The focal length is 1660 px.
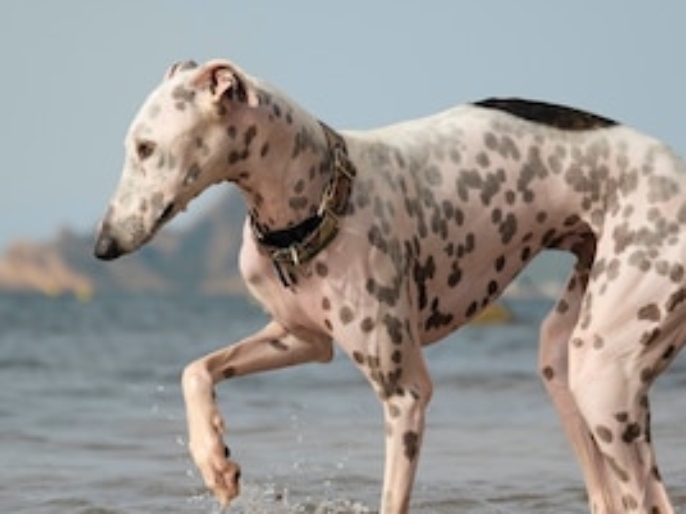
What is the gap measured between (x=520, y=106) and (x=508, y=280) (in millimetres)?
681

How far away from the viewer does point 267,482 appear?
33.2 feet

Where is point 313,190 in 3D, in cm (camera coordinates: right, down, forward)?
(-10, -23, 571)

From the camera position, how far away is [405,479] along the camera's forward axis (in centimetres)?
610

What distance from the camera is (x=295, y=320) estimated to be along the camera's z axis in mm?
6049

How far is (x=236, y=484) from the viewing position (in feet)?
19.4

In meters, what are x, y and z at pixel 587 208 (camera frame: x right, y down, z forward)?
(0.93, -0.19, 6.34)

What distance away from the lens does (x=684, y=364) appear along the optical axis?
1179 inches

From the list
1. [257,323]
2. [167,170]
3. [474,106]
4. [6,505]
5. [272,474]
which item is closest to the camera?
[167,170]

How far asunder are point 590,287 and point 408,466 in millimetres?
989

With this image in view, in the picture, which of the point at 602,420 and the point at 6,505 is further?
the point at 6,505

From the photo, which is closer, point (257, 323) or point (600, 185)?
point (600, 185)

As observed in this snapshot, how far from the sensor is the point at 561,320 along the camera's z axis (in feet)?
21.8

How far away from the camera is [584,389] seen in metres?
6.27

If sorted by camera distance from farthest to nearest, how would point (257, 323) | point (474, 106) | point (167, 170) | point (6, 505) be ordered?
point (257, 323) → point (6, 505) → point (474, 106) → point (167, 170)

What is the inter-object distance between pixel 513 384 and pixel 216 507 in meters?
14.4

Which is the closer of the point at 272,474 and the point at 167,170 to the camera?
the point at 167,170

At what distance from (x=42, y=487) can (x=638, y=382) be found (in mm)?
4477

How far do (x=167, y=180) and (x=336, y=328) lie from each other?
2.84ft

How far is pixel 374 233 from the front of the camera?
19.1 ft

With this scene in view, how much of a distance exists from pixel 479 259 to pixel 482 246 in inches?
2.1

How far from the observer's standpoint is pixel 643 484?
6.43 metres

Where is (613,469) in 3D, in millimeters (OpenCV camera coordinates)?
(1034, 813, 6434)
